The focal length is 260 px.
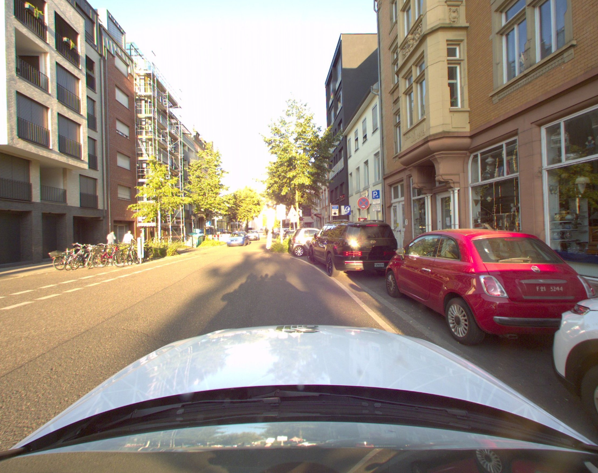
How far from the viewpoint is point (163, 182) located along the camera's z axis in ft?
55.2

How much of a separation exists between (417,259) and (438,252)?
1.87ft

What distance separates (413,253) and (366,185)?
1597 centimetres

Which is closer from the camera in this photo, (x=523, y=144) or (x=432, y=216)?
(x=523, y=144)

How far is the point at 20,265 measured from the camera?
13239mm

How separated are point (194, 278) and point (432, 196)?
31.9ft

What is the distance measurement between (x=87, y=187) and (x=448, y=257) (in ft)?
74.4

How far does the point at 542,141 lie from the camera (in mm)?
6641

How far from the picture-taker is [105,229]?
19909 millimetres

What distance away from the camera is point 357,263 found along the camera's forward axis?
7315 millimetres

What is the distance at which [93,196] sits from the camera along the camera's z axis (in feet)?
61.0

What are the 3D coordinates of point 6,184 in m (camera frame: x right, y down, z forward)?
(-14.68, -2.57, 12.67)

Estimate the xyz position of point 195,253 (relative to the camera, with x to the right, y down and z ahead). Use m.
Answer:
(-7.15, 1.18, 17.94)

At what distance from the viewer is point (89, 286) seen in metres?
7.61

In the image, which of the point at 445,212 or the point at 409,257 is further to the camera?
the point at 445,212

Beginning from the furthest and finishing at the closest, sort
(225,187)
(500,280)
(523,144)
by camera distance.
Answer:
(225,187)
(523,144)
(500,280)

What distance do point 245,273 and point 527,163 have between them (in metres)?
8.71

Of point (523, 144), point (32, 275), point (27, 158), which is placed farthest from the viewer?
point (27, 158)

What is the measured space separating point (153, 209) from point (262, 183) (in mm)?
7712

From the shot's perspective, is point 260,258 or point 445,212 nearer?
point 445,212

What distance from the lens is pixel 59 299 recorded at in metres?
6.21

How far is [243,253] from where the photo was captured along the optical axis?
16.3 metres

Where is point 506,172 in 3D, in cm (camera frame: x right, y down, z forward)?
(615, -188, 776)
